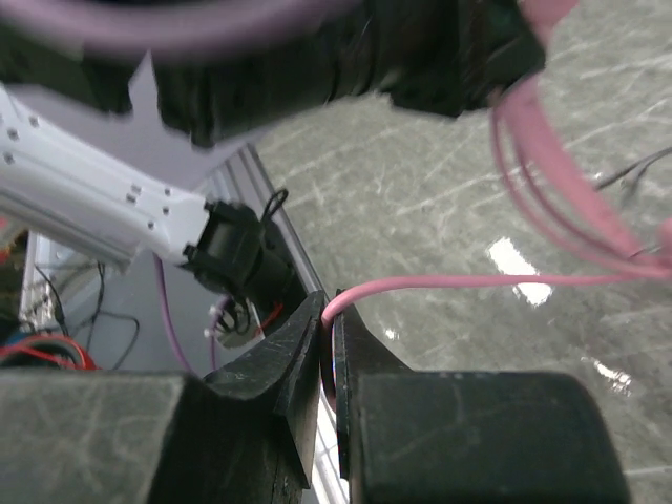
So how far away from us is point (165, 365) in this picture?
Depth: 56.0 cm.

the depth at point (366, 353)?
9.0 cm, roughly.

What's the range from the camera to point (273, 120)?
About 15.5 cm from the camera.

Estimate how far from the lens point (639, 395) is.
It's roughly 30.0 cm from the lens.

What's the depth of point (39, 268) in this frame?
Roughly 85.9 cm.

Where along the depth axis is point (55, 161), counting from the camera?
About 32.4 cm from the camera.

